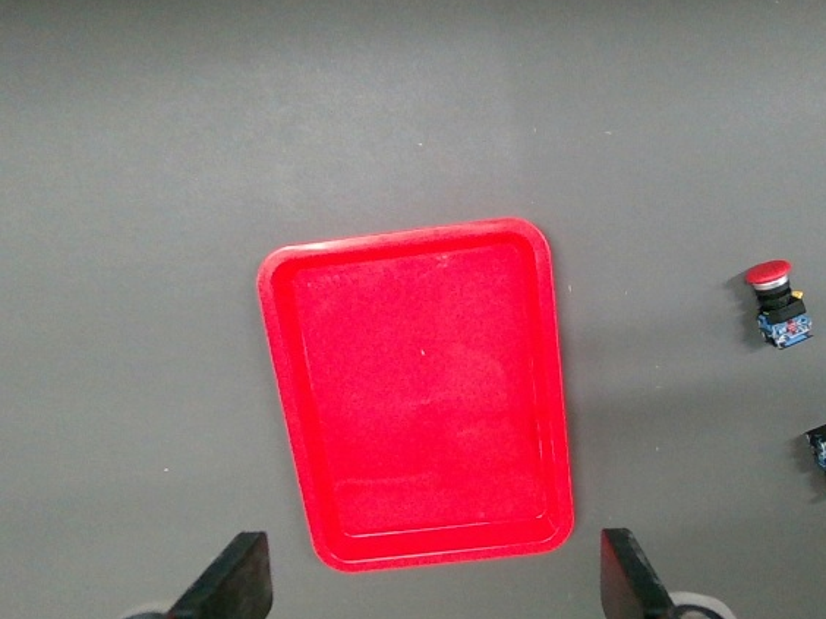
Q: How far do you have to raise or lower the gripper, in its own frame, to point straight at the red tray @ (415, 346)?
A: up by 4 cm
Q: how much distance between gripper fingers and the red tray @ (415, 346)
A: 39 cm
